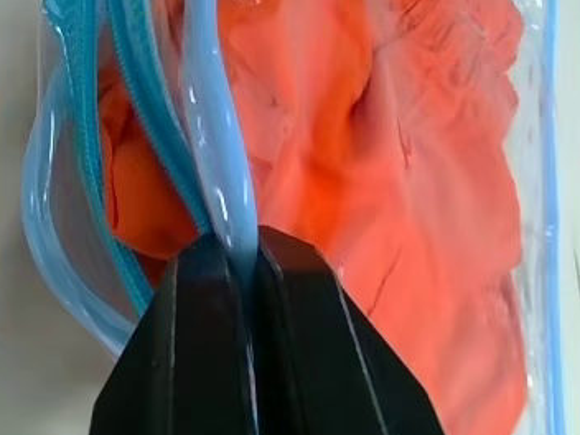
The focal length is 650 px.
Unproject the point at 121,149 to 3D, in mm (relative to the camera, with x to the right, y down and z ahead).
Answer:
(-27, -11, 100)

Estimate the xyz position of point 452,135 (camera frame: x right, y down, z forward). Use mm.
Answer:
(43, -22, 181)

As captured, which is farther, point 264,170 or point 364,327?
point 264,170

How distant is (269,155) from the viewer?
0.117 metres

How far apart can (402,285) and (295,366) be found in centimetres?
8.0

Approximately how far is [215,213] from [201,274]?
0.039ft

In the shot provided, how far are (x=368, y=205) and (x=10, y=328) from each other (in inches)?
2.87

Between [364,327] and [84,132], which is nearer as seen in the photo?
[364,327]

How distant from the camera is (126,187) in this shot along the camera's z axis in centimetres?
9.9

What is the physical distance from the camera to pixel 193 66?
0.090 meters

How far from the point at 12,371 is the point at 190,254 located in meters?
0.052

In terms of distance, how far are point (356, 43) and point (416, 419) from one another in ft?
0.334

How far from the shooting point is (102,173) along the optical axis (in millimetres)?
100

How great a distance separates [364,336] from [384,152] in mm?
75

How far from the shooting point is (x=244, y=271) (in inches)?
3.35

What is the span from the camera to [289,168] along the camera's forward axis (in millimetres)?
120

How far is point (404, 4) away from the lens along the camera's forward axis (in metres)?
0.178

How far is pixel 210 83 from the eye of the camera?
90mm

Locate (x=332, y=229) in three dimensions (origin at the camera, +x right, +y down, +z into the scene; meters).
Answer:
(0.008, 0.002, 0.128)

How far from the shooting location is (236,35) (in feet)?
0.396
